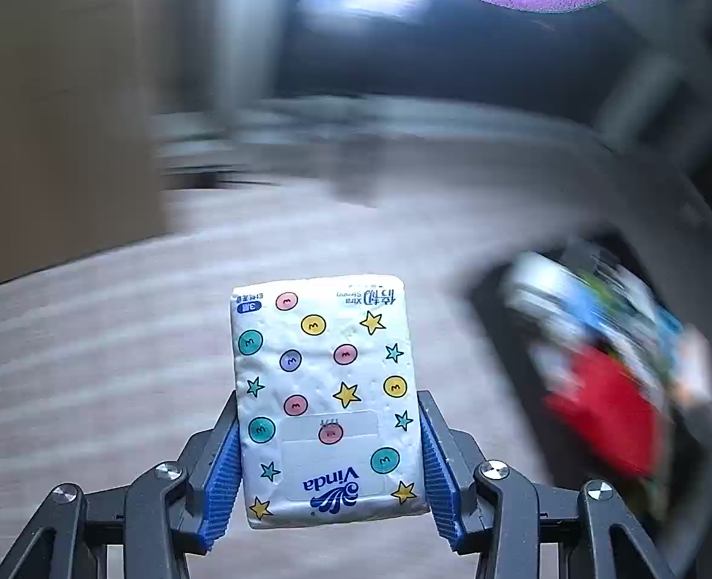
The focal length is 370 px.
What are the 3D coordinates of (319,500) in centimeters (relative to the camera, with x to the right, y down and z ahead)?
(-0.9, 5.7, 8.8)

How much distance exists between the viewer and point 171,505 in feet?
0.21

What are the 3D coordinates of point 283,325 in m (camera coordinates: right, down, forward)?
(-0.021, 0.010, 0.106)

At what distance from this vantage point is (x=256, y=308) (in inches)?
4.19

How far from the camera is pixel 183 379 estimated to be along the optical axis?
9.28 inches

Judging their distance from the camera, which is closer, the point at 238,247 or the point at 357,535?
the point at 357,535

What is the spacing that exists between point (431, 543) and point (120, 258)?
33.5 cm

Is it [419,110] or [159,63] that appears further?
[419,110]

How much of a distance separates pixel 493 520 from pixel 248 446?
0.219ft

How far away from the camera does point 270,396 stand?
0.322 feet

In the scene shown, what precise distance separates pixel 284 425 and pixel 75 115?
281 mm

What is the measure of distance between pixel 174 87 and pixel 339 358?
0.39m

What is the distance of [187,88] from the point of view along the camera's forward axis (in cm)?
33.2

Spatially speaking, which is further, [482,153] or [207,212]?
[482,153]

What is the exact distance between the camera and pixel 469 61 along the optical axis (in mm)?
494

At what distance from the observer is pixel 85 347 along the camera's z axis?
0.22m

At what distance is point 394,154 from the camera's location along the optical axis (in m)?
0.42

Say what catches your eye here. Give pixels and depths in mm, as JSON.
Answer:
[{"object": "red cushion", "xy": [603, 418], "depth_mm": 227}, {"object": "white tissue pack", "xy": [324, 400], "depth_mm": 99}, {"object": "dark container", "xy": [510, 370], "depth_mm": 309}]
